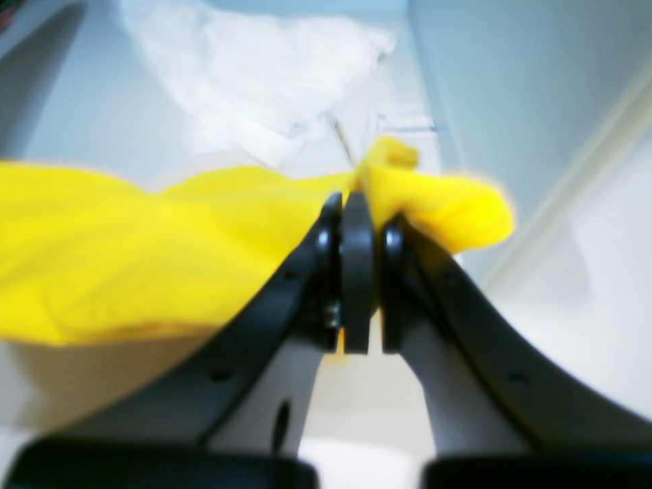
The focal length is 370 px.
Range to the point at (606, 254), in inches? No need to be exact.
20

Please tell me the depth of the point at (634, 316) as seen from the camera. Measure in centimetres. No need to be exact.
45

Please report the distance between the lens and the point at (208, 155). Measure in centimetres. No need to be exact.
69

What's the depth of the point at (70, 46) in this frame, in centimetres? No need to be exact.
87

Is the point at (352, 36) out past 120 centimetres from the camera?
no

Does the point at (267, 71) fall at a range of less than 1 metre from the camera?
yes

